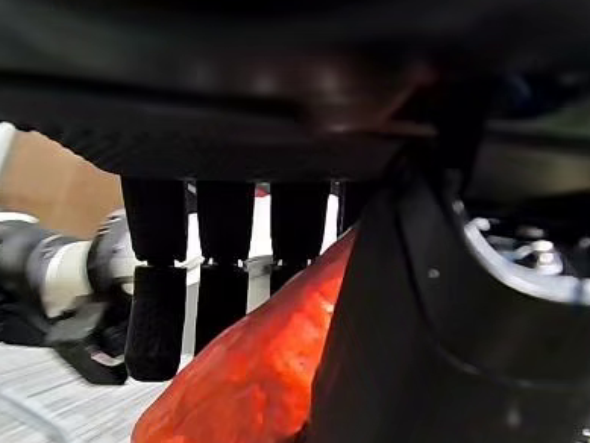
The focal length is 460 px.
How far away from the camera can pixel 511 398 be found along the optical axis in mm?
59

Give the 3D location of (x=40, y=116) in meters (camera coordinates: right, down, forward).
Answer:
(-0.035, -0.014, 0.064)

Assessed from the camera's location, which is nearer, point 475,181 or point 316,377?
point 475,181

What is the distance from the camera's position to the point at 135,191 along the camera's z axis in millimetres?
130

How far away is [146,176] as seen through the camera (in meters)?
0.09

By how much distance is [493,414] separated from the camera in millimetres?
60

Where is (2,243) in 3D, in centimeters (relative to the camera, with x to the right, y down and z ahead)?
(-19.0, 1.4, 29.2)

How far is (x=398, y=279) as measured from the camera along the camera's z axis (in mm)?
63

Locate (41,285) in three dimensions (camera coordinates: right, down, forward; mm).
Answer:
(-155, 39, 273)

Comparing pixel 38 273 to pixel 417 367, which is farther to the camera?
pixel 38 273

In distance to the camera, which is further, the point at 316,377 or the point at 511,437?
the point at 316,377

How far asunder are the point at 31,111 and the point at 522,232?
0.218 feet

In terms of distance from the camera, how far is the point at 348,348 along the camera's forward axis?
74 millimetres

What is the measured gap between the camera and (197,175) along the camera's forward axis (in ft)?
0.29

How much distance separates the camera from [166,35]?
53 mm

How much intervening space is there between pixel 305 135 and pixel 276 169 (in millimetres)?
18

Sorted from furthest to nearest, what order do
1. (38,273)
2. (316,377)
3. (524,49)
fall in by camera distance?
(38,273)
(316,377)
(524,49)

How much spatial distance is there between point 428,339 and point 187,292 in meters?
0.11

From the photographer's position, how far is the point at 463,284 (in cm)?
5.7

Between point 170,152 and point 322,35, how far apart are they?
35mm

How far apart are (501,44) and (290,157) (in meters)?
0.03

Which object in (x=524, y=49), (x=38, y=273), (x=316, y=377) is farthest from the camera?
(x=38, y=273)
